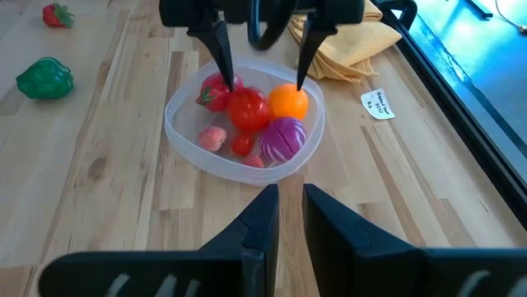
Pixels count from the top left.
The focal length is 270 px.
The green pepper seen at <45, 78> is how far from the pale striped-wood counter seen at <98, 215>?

I get 20.3 cm.

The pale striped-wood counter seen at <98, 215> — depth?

Estimated at 27.2 cm.

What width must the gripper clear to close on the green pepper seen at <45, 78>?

Roughly 5.9 cm.

